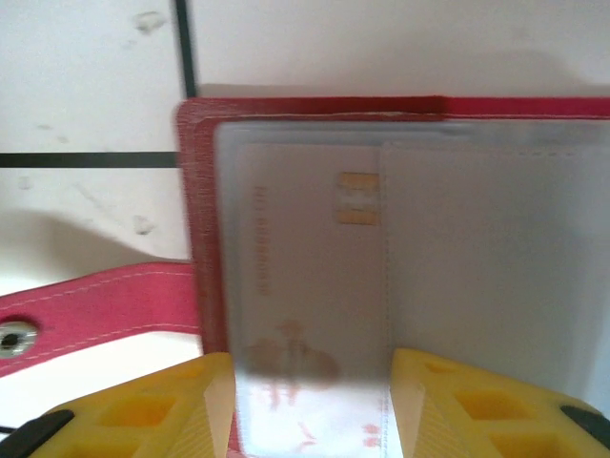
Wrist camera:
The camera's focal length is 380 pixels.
[INFO] jaw alignment to the red card holder located at (195,200): left: 1.1 in / up: 1.6 in
[INFO] tool-frame move to the greyish credit card located at (305,258): left: 0.1 in / up: 1.1 in / forward: 0.2 in
[INFO] TCP approach distance the red card holder located at (195,200): 0.6 in
